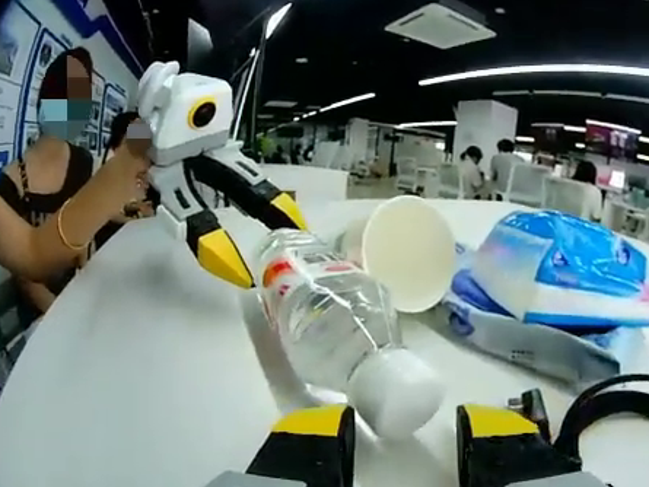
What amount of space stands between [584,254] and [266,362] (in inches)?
8.21

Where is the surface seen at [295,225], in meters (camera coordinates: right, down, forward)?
(-0.025, -0.016, 0.265)

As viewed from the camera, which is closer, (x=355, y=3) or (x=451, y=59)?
(x=355, y=3)

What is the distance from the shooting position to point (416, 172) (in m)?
4.46

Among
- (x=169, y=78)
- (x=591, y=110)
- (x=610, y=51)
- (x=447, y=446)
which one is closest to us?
(x=447, y=446)

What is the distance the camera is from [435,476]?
0.09m

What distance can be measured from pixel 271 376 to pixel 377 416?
0.08 m

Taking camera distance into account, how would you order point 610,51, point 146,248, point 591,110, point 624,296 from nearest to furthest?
1. point 624,296
2. point 146,248
3. point 610,51
4. point 591,110

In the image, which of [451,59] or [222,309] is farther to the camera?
[451,59]

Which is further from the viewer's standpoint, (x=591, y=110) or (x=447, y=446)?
(x=591, y=110)

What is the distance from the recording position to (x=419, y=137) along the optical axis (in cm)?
503.0

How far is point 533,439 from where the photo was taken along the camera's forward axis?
0.201ft

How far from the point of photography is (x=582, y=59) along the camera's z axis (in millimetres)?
2428

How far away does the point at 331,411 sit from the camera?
3.71 inches

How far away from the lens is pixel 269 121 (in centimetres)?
529.1

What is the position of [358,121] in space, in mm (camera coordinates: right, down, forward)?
(495, -2115, 5090)

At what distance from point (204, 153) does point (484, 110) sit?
5.43 m

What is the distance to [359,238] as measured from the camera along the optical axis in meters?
0.18

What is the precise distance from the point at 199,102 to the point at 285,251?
0.472 ft

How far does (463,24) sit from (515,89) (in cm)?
229.6

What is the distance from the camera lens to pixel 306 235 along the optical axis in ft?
0.69

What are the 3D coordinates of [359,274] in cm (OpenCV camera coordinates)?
(1.7, 1.5, 15.2)

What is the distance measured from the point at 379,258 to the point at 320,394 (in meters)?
0.08
